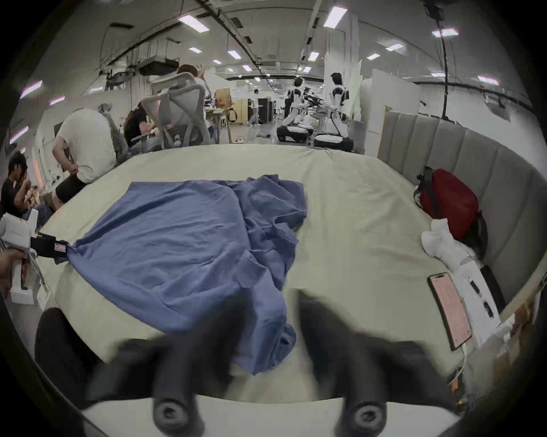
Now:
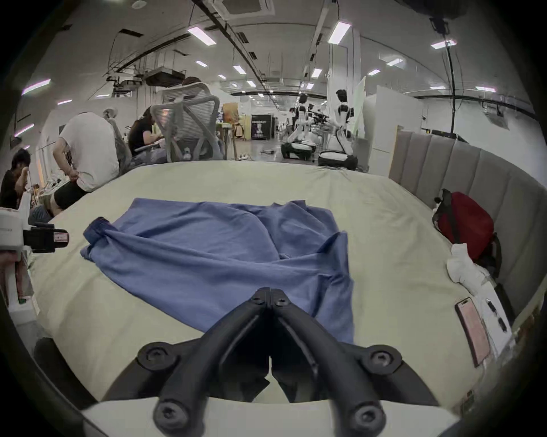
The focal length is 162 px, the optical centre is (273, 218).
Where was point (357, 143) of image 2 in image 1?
[353, 126]
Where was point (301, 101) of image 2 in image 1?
[296, 85]
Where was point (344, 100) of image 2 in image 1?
[339, 83]
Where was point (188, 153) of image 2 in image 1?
[178, 140]
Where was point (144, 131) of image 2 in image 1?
[139, 122]
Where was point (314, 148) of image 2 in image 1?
[310, 131]
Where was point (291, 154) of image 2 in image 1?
[286, 137]
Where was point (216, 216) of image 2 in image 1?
[198, 191]
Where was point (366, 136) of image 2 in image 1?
[363, 119]
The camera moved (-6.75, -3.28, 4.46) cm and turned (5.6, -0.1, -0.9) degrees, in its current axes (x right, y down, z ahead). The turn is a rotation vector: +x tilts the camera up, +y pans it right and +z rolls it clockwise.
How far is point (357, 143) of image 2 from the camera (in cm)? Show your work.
In image 1: (353, 126)
Lens distortion: too large to triangulate
Depth by eye ≈ 285.0 cm
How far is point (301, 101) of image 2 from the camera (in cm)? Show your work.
In image 1: (296, 85)
Lens distortion: too large to triangulate
Depth by eye ≈ 291.1 cm
